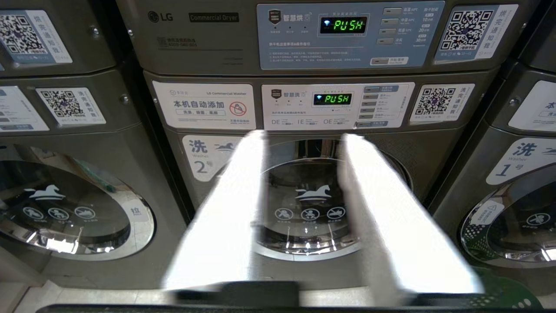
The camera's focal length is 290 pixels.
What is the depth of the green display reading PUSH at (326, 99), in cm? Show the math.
Actual span ≈ 6.9 cm
Endpoints: (313, 99), (350, 99)
Apparent span = 350 − 313 = 37 px
Depth = focal length × actual span ÷ apparent span = 290 × 6.9 ÷ 37 = 54.1 cm
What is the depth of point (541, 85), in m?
0.518
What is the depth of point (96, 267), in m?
1.038
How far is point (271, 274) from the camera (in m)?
1.064
